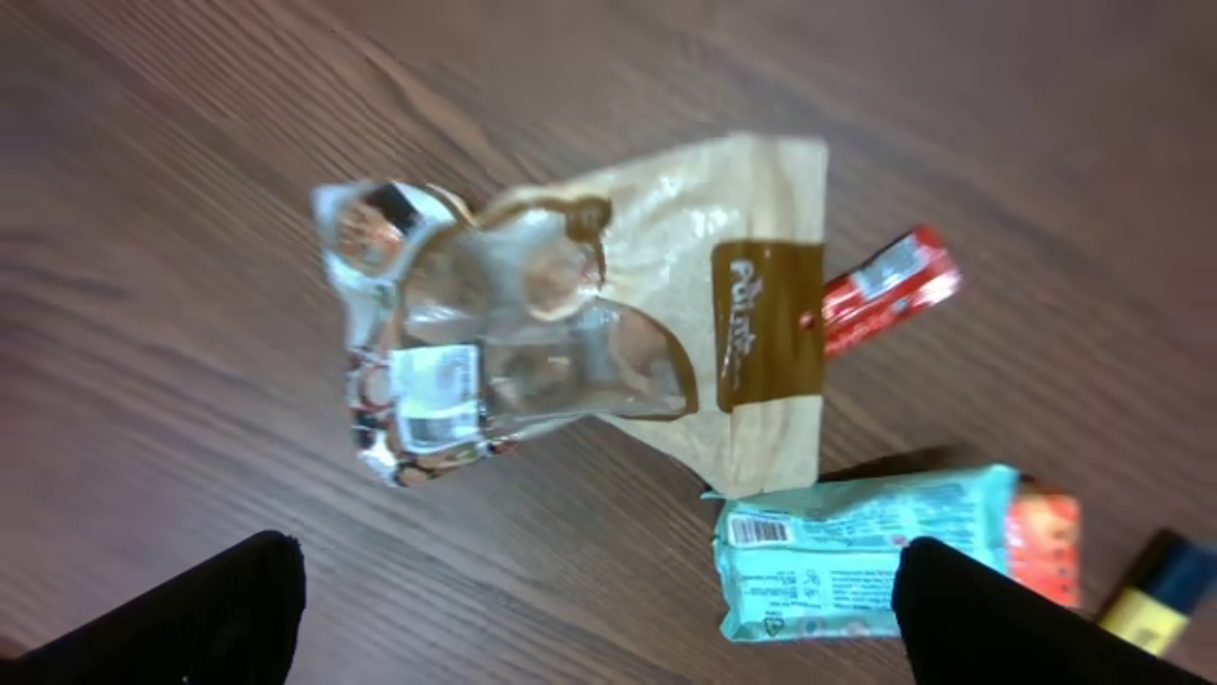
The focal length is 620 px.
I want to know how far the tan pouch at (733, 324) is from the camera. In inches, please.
I'd estimate 9.9 inches.
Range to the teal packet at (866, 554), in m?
0.270 metres.
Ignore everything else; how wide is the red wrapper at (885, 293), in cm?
It measures about 3.1 centimetres.
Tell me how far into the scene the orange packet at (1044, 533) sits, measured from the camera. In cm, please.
Estimated at 27.4 centimetres.
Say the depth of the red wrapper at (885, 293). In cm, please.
The red wrapper at (885, 293) sits about 27.8 centimetres away.
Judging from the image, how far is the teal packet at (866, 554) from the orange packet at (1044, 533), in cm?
Best guess: 8.3 centimetres.
